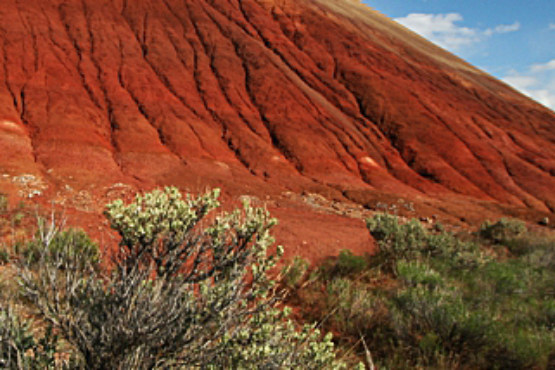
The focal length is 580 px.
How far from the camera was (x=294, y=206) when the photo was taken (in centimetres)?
2070

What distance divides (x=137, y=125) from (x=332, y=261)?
1466 centimetres

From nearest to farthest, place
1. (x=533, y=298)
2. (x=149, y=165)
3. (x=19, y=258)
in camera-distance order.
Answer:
(x=19, y=258)
(x=533, y=298)
(x=149, y=165)

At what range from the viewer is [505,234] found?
1665 centimetres

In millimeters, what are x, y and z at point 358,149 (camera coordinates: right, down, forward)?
(3511, -1823, 28253)

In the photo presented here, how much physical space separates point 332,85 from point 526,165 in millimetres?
9913

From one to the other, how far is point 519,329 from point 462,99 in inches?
1182

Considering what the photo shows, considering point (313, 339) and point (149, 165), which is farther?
point (149, 165)

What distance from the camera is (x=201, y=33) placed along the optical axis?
3018 cm

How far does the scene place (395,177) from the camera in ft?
90.8

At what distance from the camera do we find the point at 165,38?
2885cm

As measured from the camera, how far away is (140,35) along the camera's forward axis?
93.7ft

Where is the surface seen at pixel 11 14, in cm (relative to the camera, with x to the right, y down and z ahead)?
(-1286, -821, 2516)

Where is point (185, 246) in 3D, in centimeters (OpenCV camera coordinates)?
(-64, 40, 393)

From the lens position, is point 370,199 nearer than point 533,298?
No

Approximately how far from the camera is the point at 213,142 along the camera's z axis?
24954 millimetres

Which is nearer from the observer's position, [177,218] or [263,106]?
[177,218]

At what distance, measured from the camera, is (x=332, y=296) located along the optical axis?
8.69m

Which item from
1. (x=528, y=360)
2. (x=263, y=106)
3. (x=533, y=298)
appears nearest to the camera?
(x=528, y=360)

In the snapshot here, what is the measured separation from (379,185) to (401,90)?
28.6ft

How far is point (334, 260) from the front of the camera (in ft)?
38.5

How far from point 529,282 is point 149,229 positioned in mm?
8615

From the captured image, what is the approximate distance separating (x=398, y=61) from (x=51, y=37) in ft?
67.3
